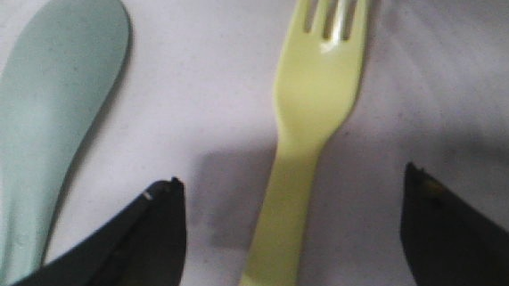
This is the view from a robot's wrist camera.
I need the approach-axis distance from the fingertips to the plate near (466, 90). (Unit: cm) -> 2.6
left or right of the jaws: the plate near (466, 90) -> right
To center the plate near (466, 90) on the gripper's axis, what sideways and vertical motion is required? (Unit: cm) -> right 5.2; up 2.4
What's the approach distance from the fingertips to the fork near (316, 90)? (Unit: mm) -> 28
